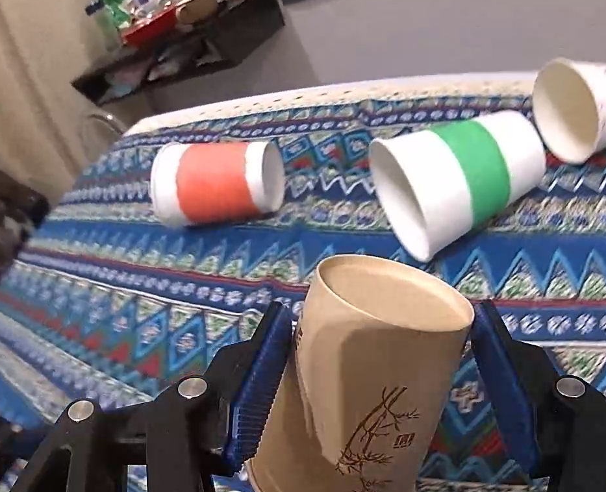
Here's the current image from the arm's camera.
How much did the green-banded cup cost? Can't tell from the photo.
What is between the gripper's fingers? A tan paper cup with a plant design is between the gripper's fingers.
Depth-wise, which is further back, the orange-banded cup at [214, 191] or the green-banded cup at [458, 180]? The orange-banded cup
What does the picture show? A gripper is around a tan cup with a plant print, while other paper cups lie on their sides on a blue patterned cloth.
